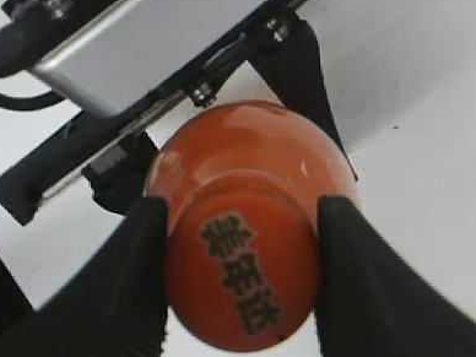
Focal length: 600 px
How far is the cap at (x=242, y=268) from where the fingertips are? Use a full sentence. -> From the fingertips, the distance to the cap at (x=242, y=268) comes to 1.8 cm.
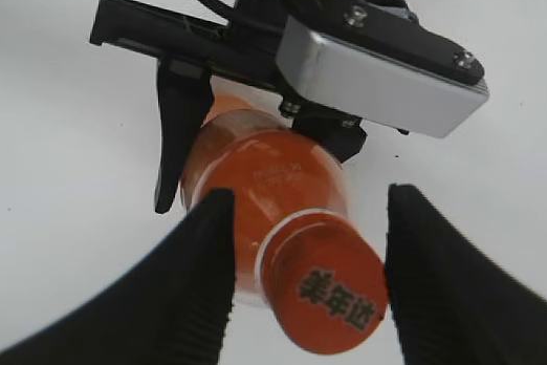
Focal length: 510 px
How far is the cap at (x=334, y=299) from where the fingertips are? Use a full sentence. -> From the fingertips, the distance to the cap at (x=334, y=299) comes to 1.8 cm.
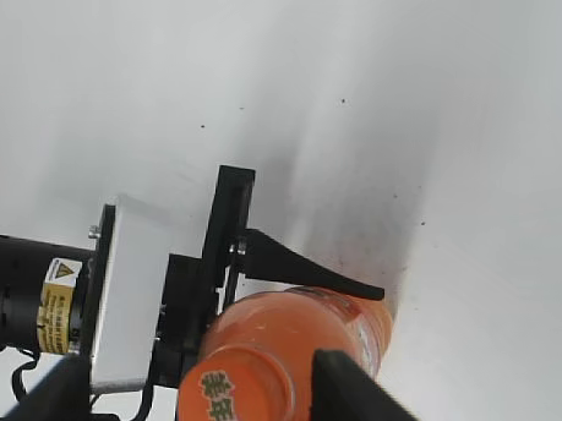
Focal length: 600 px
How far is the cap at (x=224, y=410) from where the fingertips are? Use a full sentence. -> From the fingertips, the distance to the cap at (x=224, y=410) comes to 4.4 cm.
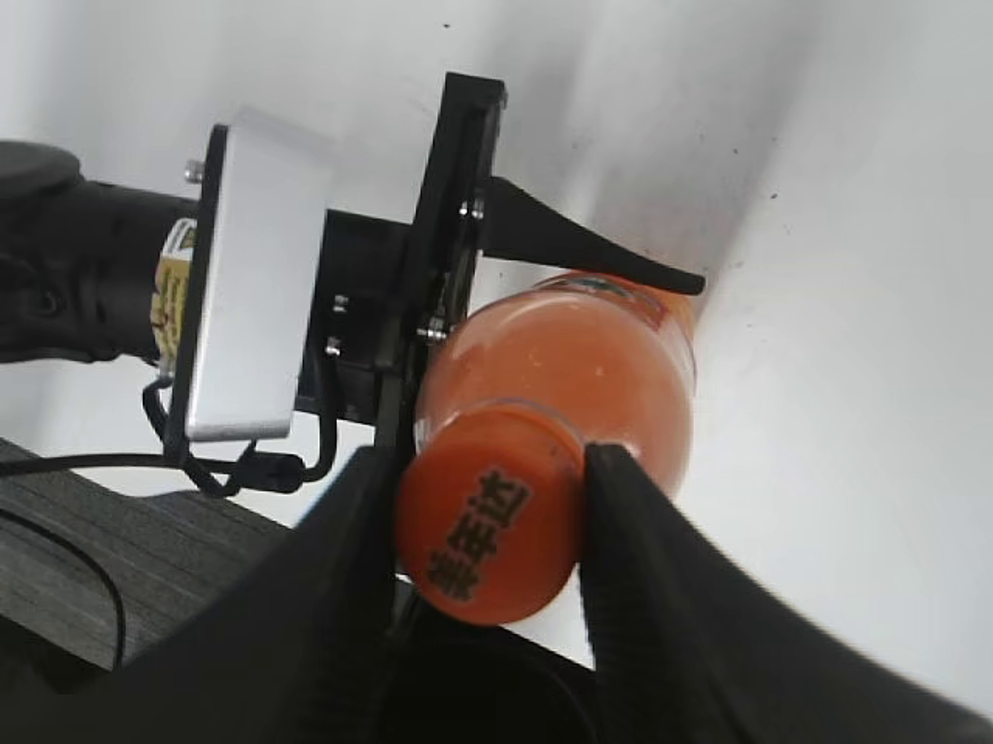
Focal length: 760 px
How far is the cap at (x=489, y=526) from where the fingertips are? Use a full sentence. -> From the fingertips, the distance to the cap at (x=489, y=526) comes to 1.6 cm.
